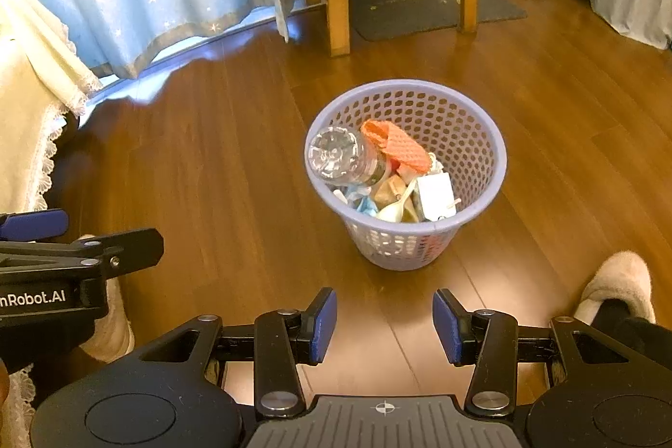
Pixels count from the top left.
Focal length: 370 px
Operator: Panning which way, left or right, would bring the pale laundry basket at (x=440, y=117) through the centre of the view before it exits?
Robot: Right
Operator: If the right half of the photo were blacked out, could you still see the part of the pale laundry basket at (x=440, y=117)?
Robot: No
